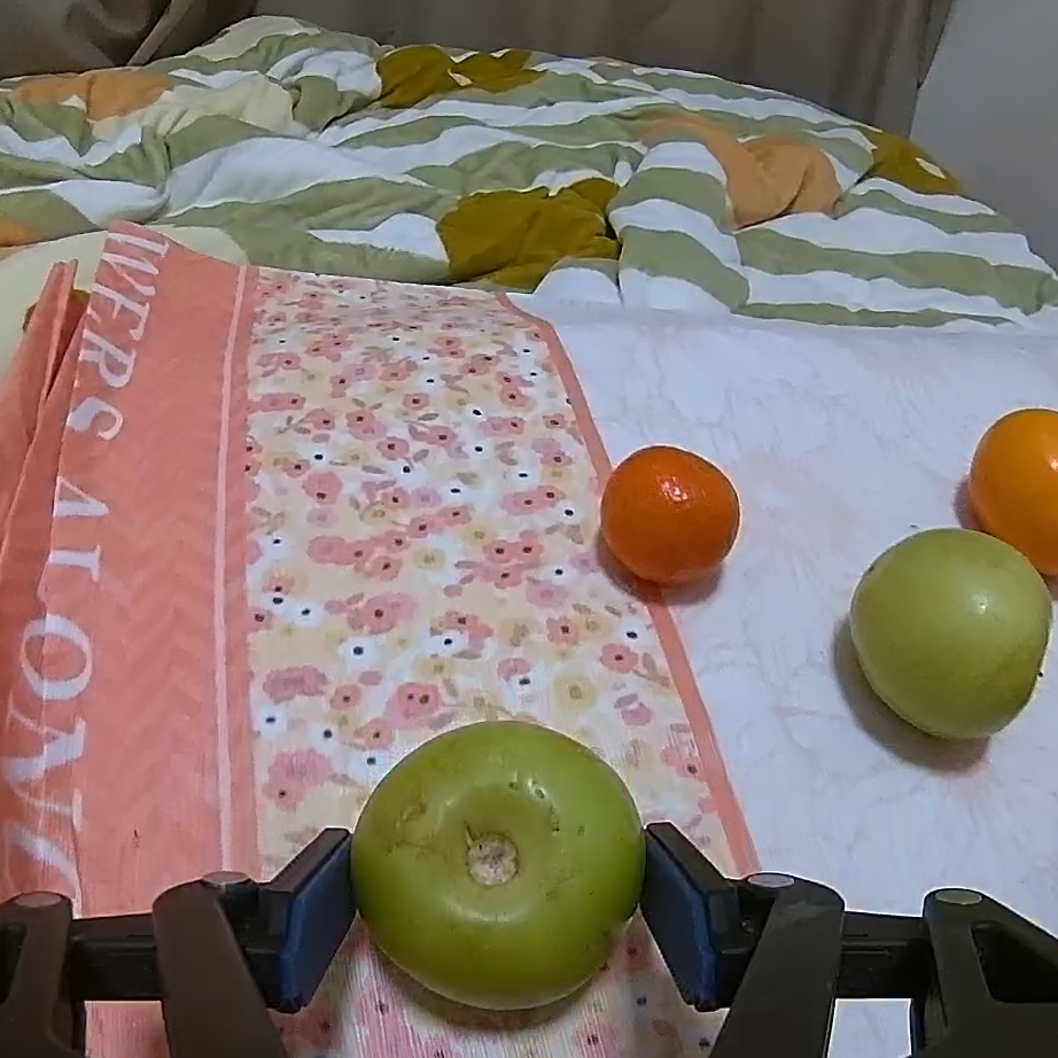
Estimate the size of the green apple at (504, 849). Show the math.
Real size: about 4.8 cm
Endpoints: (425, 986), (569, 738)
Apparent size = sqrt((569 - 425)^2 + (986 - 738)^2) = 287 px
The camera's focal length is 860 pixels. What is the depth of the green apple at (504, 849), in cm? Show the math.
Distance = focal length * real size / apparent size = 860 * 4.8 / 287 = 14.4 cm
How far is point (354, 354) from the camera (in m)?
0.28
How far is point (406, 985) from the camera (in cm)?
16.3
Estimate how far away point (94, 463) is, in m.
0.23
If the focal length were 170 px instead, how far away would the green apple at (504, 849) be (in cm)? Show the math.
Distance = focal length * real size / apparent size = 170 * 4.8 / 287 = 2.8 cm
